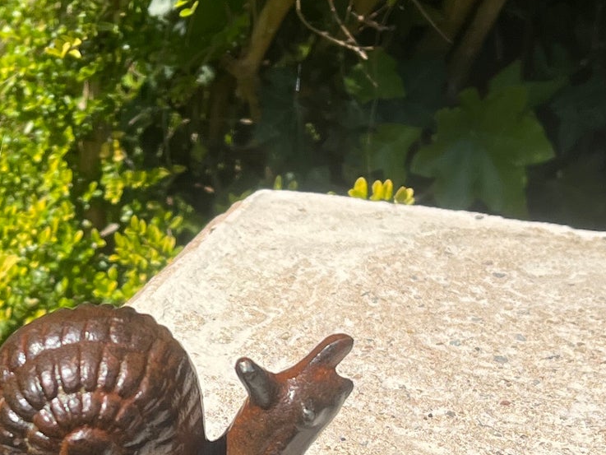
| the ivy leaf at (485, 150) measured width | 8.1 cm |
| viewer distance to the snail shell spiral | 58.8 cm |
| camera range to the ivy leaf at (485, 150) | 103.6 cm |
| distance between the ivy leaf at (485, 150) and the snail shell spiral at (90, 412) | 52.4 cm |
